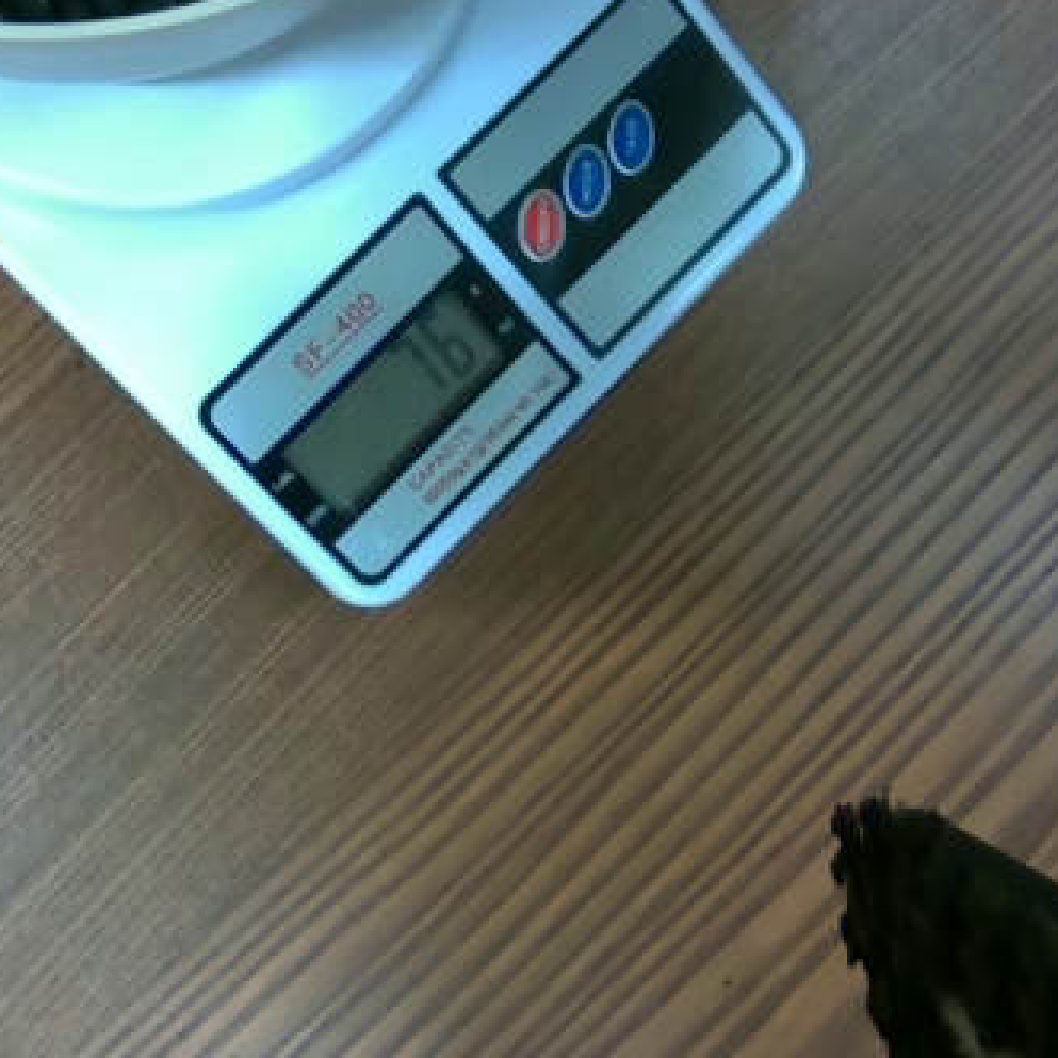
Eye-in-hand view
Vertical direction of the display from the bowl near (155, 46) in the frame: down
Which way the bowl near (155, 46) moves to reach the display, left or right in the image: right.
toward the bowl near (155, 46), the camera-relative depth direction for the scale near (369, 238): closer
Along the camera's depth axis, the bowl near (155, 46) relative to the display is closer.
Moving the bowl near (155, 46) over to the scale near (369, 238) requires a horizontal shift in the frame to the right.
